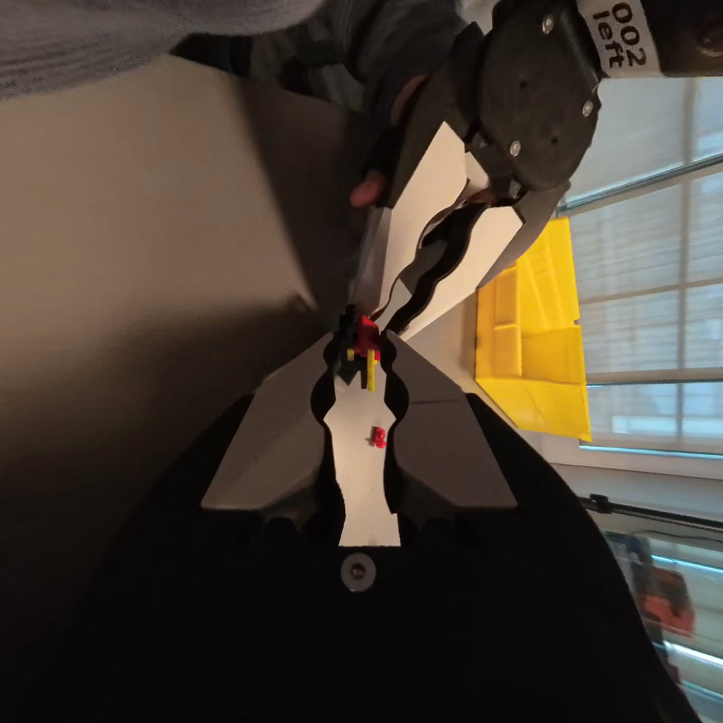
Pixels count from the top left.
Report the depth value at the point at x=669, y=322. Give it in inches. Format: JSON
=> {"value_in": 91.4}
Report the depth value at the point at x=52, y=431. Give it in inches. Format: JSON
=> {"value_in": 2.9}
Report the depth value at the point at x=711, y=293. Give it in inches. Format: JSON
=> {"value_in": 84.1}
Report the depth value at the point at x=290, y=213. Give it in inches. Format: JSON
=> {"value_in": 5.7}
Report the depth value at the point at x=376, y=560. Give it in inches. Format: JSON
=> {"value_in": 2.0}
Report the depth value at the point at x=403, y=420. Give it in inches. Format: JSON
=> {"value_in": 3.3}
